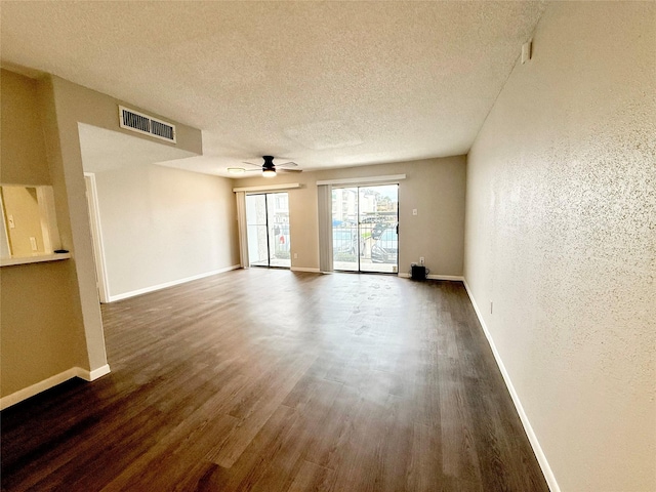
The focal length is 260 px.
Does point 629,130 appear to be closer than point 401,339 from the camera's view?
Yes

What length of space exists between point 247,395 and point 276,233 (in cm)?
567

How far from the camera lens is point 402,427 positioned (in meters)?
1.61

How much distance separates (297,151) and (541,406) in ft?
13.2

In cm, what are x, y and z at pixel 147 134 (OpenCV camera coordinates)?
(-180, -110, 260)

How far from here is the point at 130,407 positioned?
1852 mm

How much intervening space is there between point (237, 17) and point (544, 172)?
1.86m

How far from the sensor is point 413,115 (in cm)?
286

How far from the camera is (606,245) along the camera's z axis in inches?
35.8

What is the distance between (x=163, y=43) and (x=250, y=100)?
846 millimetres

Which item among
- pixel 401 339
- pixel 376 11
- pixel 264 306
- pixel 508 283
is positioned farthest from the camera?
pixel 264 306

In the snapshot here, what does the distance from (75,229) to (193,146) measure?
153 centimetres

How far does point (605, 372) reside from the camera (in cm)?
89

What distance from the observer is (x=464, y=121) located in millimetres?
3102

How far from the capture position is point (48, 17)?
1404 millimetres

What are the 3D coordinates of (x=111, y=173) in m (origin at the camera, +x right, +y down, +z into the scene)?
(-3.51, -1.17, 4.24)

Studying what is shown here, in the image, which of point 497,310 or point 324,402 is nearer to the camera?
point 324,402

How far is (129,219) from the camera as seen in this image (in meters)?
4.55

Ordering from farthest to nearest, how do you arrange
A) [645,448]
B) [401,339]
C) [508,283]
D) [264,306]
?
[264,306]
[401,339]
[508,283]
[645,448]

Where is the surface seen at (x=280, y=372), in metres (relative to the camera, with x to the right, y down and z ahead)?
(-0.40, 1.08, 2.22)

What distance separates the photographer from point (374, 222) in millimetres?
6035

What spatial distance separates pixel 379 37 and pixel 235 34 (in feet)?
2.84

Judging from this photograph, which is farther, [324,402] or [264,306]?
[264,306]
